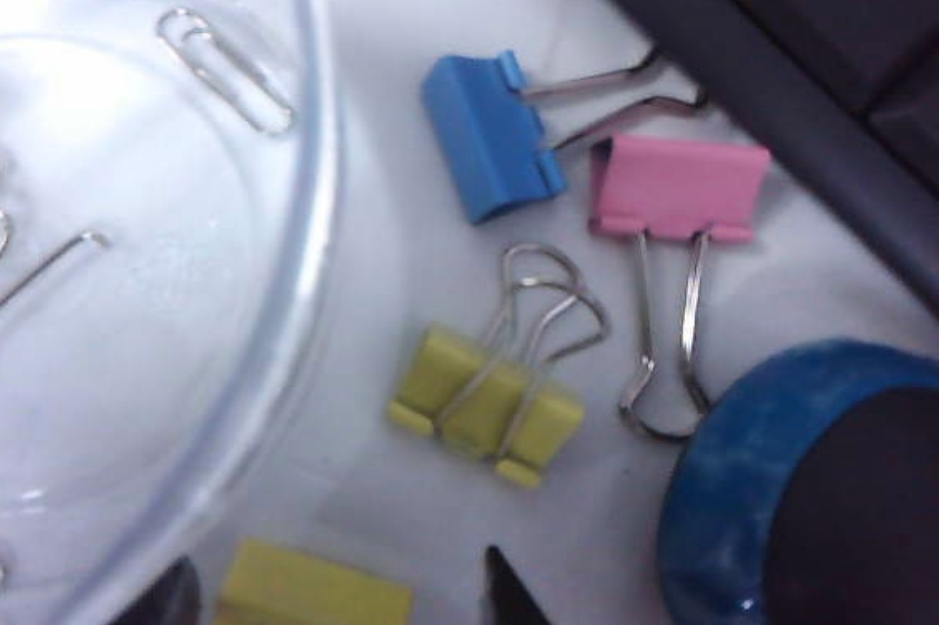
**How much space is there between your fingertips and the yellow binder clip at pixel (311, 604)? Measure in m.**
0.014 metres

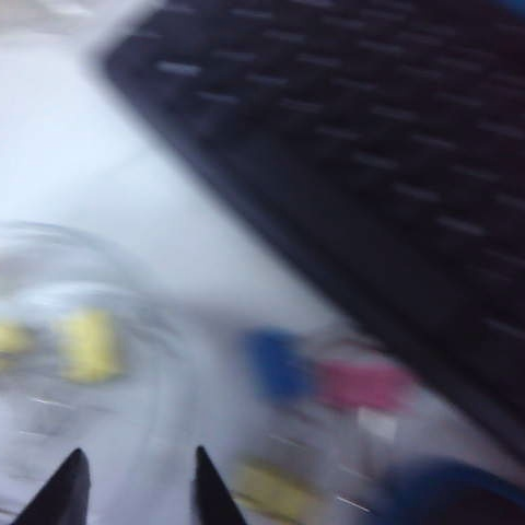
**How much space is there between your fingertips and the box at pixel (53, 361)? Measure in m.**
0.106 metres

